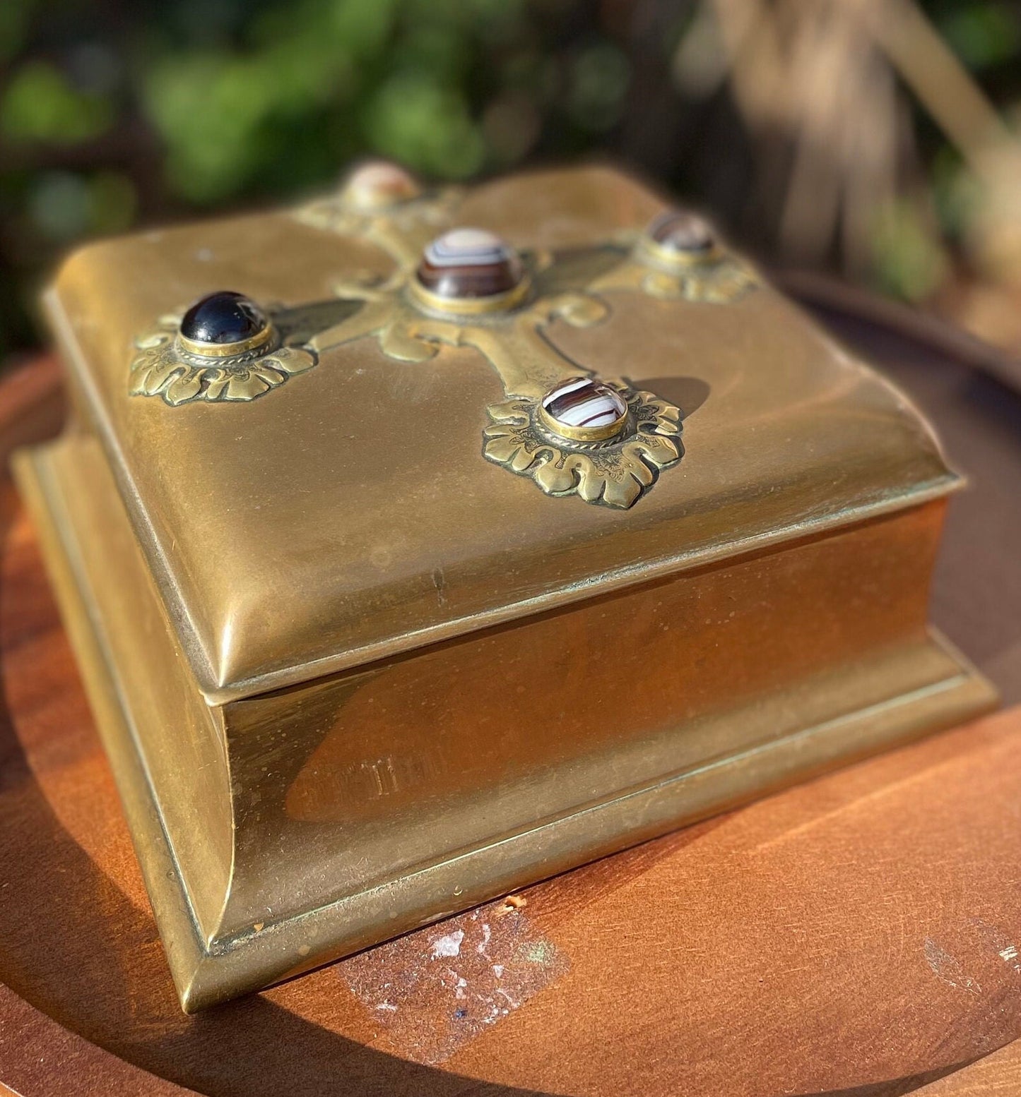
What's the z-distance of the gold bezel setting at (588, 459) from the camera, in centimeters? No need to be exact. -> Its depth is about 28 centimeters.
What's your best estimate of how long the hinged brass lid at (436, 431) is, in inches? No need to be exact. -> That's around 5 inches.
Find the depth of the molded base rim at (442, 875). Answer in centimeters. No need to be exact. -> 29 centimeters from the camera.
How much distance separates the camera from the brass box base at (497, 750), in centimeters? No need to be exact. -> I'd say 29 centimeters.
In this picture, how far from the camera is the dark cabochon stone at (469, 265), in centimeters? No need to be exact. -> About 31 centimeters from the camera.
